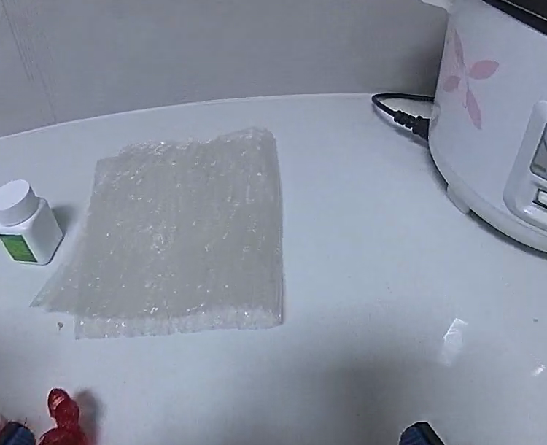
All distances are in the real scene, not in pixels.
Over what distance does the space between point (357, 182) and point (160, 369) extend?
0.809 feet

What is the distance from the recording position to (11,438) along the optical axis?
0.262 ft

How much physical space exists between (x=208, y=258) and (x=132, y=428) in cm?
14.6

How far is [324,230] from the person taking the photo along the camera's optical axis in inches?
14.70

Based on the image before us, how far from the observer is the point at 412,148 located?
460 millimetres

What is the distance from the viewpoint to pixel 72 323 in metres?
0.308

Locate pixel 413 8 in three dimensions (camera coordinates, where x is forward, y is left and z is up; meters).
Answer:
(0.453, -0.161, 0.247)

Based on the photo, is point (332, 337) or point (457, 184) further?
point (457, 184)

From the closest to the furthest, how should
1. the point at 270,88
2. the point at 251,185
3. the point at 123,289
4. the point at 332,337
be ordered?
the point at 332,337 → the point at 123,289 → the point at 251,185 → the point at 270,88

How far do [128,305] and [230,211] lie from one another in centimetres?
12.1

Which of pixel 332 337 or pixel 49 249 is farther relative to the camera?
pixel 49 249

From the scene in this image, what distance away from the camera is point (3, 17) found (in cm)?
39.7

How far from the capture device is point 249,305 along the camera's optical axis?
320mm

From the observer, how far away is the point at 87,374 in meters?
0.278

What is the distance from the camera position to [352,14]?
0.459 m

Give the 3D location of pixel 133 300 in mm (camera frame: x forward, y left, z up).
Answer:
(322, 105, -57)

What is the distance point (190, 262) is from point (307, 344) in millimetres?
115

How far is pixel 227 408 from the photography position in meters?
0.264

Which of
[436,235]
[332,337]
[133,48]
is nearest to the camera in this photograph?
[332,337]

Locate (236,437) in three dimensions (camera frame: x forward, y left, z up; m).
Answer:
(0.250, 0.021, -0.130)

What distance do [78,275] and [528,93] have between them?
36.9cm

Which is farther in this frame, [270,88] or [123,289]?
[270,88]

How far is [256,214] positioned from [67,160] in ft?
0.757
